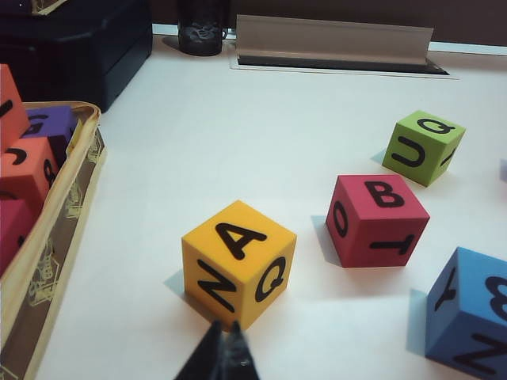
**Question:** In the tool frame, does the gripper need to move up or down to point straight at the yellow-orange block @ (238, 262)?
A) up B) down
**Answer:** B

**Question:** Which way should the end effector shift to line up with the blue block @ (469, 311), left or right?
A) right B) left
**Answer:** A

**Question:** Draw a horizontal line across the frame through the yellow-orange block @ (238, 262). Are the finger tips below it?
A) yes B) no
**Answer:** A

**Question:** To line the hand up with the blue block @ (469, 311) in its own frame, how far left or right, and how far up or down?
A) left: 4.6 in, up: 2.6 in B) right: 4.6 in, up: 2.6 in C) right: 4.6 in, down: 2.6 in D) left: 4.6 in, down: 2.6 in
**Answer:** C

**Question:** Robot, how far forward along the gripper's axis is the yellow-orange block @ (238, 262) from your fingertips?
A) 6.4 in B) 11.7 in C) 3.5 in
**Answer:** C

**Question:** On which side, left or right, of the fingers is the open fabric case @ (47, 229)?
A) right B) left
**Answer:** B

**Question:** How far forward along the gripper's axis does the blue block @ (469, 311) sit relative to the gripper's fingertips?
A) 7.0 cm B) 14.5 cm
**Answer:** A

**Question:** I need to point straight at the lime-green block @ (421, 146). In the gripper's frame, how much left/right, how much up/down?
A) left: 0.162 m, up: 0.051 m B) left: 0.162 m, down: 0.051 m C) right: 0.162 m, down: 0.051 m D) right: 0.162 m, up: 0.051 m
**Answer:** C

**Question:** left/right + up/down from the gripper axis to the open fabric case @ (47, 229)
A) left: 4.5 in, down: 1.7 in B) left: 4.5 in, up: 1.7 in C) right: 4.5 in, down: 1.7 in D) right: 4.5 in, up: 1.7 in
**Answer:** A

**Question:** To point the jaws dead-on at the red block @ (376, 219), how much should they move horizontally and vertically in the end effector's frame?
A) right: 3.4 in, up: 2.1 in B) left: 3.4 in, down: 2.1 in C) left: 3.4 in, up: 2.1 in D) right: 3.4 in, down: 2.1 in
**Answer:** D

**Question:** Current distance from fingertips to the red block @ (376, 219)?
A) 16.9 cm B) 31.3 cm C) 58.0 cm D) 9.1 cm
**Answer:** A

